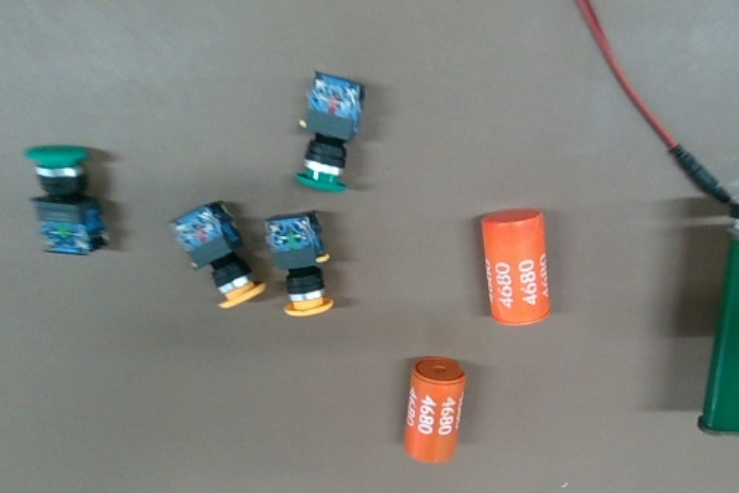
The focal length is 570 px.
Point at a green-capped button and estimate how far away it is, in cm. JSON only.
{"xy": [49, 156], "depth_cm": 40.9}
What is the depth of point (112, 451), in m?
0.53
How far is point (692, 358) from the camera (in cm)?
48.8
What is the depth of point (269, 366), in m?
0.50
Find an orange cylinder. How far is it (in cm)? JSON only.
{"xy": [515, 234], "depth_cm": 40.9}
